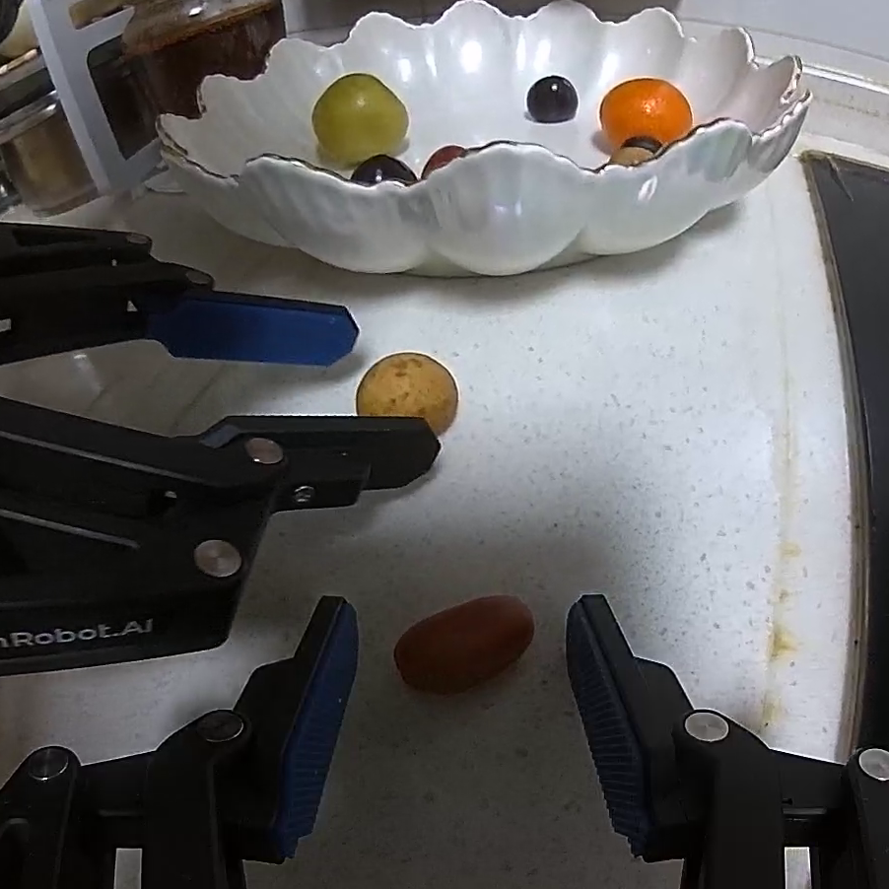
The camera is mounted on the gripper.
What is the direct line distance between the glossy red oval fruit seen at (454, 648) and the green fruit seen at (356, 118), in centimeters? 24.9
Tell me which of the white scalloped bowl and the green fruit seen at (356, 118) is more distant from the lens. green fruit
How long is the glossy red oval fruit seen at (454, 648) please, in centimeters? 3.0
